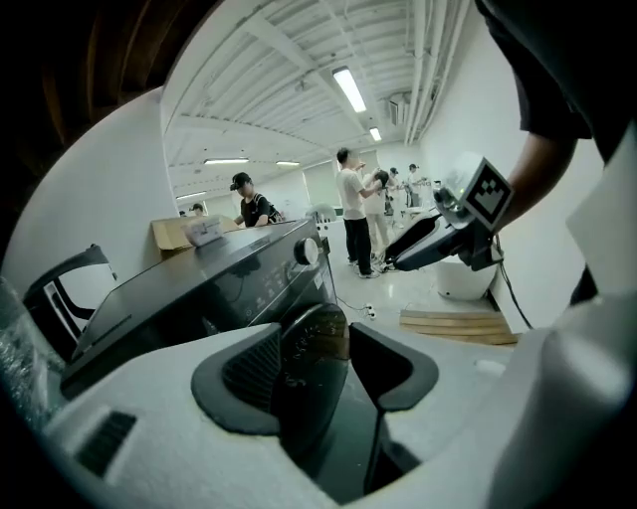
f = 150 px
What's the distance from my viewpoint to point column 371, row 199? No need to be exact.
Around 2.3 meters.
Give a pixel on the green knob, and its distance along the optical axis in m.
Green knob not visible.
Where in the image can you see the silver knob?
column 307, row 252
